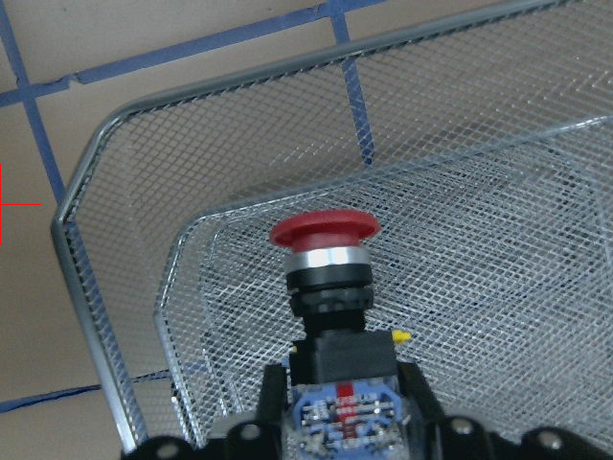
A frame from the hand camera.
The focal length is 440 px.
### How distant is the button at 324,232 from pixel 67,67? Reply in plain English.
Looks like 27.9 centimetres.

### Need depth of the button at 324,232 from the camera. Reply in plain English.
That's 15.4 centimetres.

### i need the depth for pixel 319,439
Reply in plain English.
I'd say 13.2 centimetres.

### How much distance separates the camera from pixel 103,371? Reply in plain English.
Around 16.3 centimetres.

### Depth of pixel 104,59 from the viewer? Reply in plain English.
32.3 centimetres.

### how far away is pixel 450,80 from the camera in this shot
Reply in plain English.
It's roughly 31.5 centimetres from the lens.

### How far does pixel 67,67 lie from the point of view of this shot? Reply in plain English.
I'd say 32.5 centimetres.

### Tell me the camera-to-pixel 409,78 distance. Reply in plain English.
Roughly 31.6 centimetres from the viewpoint.

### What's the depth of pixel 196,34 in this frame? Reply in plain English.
Looks like 31.8 centimetres.

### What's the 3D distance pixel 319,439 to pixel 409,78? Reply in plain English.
Best guess: 25.9 centimetres.

